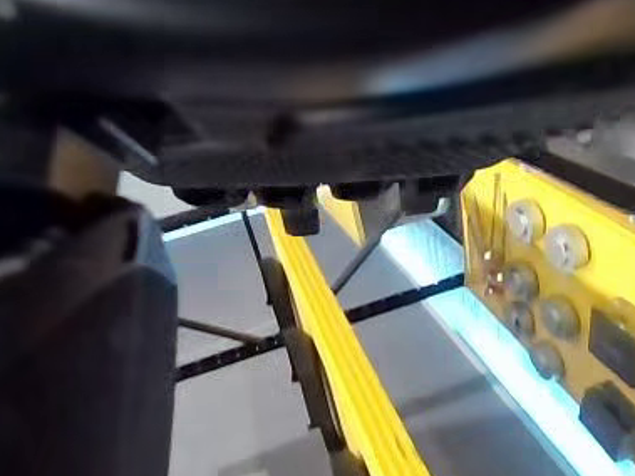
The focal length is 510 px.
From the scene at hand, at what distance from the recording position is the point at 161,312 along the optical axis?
2.62 inches

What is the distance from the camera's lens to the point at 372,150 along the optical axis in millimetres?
68

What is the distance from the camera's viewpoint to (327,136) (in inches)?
2.52

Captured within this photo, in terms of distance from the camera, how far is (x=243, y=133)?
0.202 feet

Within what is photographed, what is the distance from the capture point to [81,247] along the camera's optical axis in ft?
0.166

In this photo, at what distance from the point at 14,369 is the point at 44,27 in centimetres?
3.1

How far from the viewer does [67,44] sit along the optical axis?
0.155 ft

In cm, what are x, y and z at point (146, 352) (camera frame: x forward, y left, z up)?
(6.1, 2.1, -1.5)

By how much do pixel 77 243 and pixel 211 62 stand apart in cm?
2.3

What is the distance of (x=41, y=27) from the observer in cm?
4.6

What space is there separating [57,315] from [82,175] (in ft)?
0.055

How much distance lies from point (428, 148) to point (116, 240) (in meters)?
0.041

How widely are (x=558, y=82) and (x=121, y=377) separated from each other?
0.059 m

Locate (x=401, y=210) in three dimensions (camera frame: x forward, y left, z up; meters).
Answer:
(0.105, -0.017, 0.005)

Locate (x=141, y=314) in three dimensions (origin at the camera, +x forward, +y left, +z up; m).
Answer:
(0.060, 0.022, -0.010)

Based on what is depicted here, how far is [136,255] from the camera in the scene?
0.061 m

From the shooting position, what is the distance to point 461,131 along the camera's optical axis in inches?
2.51
